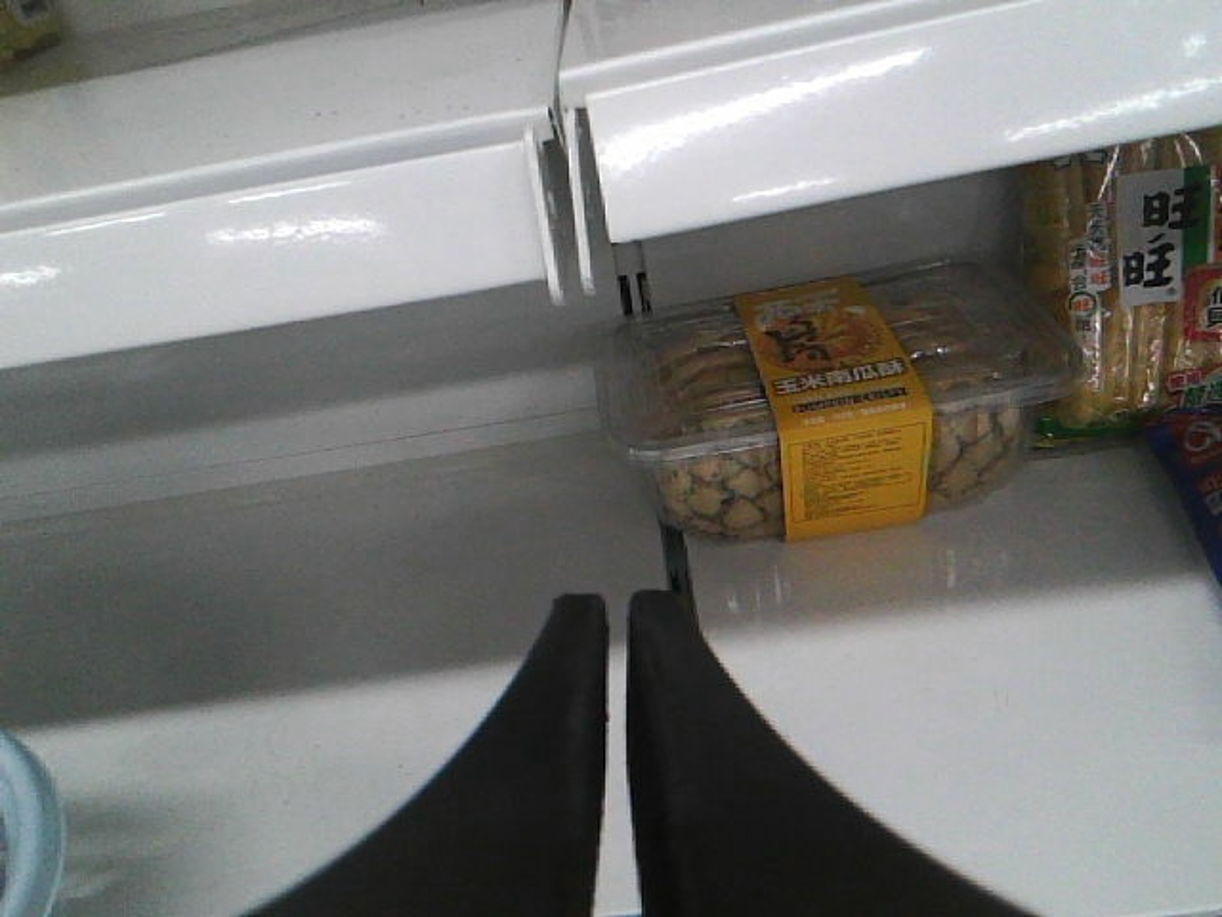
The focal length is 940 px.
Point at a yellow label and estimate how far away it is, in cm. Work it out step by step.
Position in the image: (846, 392)
Edges: (775, 419), (923, 387)
Span in the image = sqrt((923 - 775)**2 + (419 - 387)**2) = 151 px
True span ~ 7.2 cm
Depth = focal length * true span / span in the image = 940 * 7.2 / 151 = 44.8 cm
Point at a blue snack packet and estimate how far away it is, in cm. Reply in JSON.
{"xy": [1186, 440], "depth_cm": 49.2}
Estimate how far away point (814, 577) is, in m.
0.491
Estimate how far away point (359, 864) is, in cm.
6.4
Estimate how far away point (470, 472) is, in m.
0.630
